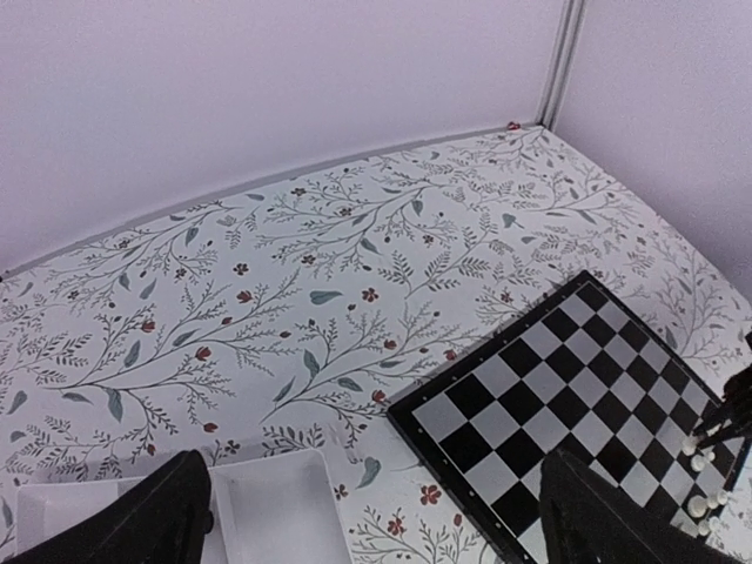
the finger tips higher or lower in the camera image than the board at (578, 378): lower
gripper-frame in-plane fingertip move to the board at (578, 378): 0.184 metres right / 0.134 metres down
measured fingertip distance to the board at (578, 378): 0.295 metres
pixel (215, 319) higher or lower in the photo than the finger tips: higher
